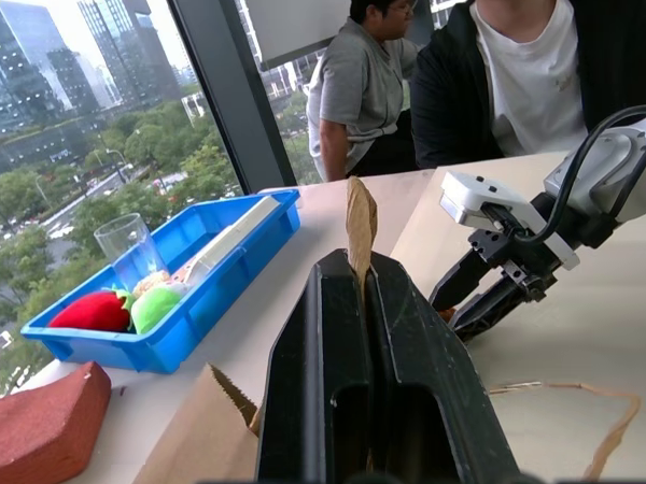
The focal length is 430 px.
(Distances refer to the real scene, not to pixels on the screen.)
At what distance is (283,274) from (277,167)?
79.2cm

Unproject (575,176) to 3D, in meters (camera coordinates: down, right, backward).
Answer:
(-0.041, 0.160, -0.273)

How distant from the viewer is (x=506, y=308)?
308 mm

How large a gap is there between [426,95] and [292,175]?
1.786 feet

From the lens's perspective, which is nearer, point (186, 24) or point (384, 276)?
point (384, 276)

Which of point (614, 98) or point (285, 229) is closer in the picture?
point (285, 229)

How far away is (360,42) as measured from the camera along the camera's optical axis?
4.123 feet

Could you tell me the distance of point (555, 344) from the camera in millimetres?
315

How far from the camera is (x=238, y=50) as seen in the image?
117.0 centimetres

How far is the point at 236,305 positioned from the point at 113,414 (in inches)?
6.50

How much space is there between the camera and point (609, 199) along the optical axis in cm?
27.8

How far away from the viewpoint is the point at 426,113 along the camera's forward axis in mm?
889

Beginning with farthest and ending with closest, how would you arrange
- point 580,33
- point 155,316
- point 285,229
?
point 580,33 → point 285,229 → point 155,316

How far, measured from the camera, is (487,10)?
80.6cm

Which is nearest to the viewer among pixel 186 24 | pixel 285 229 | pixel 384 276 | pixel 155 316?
pixel 384 276

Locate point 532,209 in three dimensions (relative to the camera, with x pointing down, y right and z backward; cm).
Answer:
(-2.2, 14.0, -28.8)

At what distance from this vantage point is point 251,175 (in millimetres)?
1321

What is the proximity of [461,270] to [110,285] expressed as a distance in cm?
45.9

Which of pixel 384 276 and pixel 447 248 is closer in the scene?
pixel 384 276

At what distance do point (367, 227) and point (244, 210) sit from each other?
0.610 metres

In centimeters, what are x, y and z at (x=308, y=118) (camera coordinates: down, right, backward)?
(-38.8, -4.8, -136.1)

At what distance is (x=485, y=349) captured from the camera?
13.06 inches
